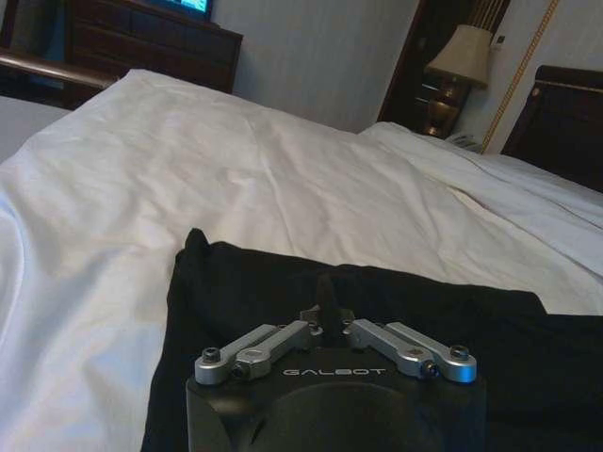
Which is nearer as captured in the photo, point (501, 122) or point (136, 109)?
point (136, 109)

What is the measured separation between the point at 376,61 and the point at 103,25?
7.587ft

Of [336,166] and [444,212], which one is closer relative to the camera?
[444,212]

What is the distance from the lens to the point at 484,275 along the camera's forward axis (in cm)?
64.3

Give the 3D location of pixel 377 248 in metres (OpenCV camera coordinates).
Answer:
(0.119, 0.027, 0.598)

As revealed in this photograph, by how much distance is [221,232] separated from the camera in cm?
48.4

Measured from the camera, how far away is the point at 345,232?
0.610 metres

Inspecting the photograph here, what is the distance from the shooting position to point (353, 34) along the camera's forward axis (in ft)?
11.050

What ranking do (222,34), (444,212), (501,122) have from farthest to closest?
(222,34)
(501,122)
(444,212)

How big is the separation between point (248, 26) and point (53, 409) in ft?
11.272

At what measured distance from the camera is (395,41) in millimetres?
3494

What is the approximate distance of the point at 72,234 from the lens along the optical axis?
384mm

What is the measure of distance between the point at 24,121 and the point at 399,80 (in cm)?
321.8

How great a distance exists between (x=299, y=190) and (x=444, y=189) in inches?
19.91

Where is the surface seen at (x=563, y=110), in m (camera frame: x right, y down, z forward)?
(1.370, -0.636, 1.941)

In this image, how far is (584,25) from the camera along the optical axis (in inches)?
76.83

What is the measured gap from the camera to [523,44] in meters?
2.283
